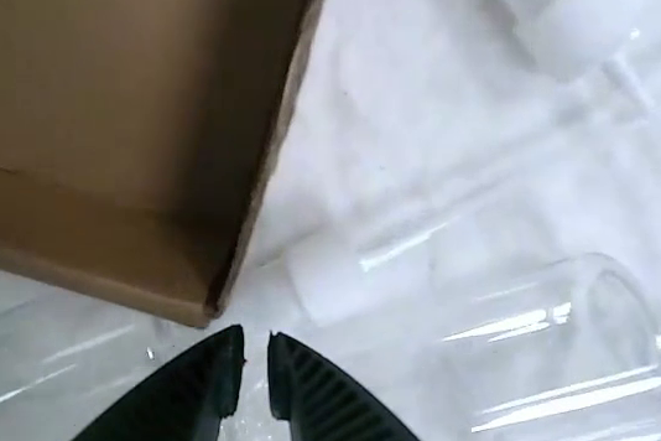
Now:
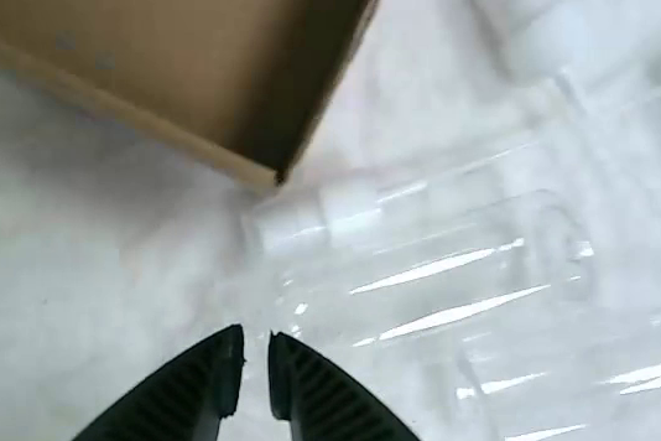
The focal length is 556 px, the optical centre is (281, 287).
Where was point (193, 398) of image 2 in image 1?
on the gripper
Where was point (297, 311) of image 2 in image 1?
hidden
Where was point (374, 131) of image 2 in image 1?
[351, 158]
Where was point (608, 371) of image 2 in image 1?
out of view
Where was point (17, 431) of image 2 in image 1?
out of view
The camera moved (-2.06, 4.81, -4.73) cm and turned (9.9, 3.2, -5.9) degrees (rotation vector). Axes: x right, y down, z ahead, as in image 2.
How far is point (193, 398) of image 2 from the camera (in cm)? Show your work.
Match in image 1: it moves with the camera, so can't triangulate
Depth by eye ~ 11.2 cm
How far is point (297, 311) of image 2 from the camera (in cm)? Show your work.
Match in image 1: hidden, so can't triangulate
Depth by eye ~ 19.9 cm
